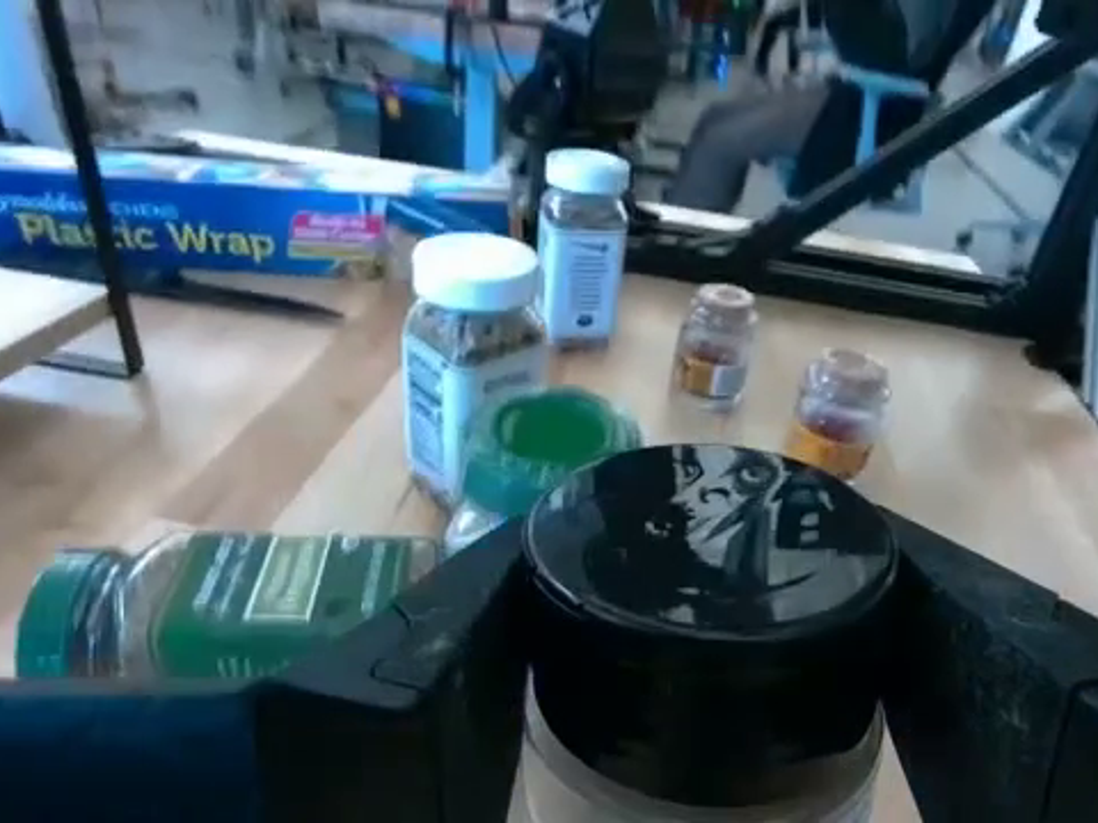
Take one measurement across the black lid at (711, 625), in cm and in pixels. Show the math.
True size ≈ 3.7 cm
Edge pixels: (534, 625), (879, 625)
Apparent size = 879 − 534 = 345 px
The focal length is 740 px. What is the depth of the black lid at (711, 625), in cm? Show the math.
Distance from the camera = focal length × true size ÷ apparent size = 740 × 3.7 ÷ 345 = 7.9 cm
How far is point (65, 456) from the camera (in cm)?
31.0
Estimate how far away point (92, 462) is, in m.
0.308
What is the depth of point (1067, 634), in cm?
6.7
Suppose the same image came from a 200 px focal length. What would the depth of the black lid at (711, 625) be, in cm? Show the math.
Distance from the camera = focal length × true size ÷ apparent size = 200 × 3.7 ÷ 345 = 2.1 cm
